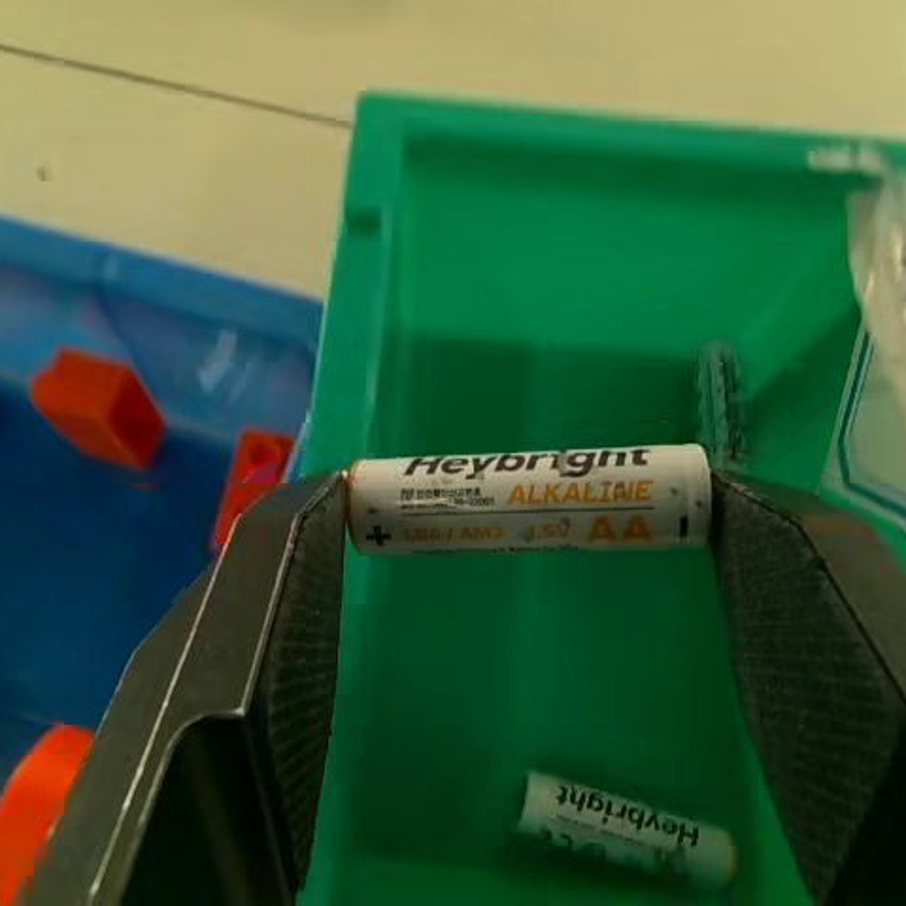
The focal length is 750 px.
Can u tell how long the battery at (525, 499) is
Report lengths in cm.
4.6 cm
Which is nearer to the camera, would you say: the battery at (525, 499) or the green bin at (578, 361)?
The battery
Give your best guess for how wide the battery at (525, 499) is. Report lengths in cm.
1.3 cm
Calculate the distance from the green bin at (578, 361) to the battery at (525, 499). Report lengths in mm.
121 mm
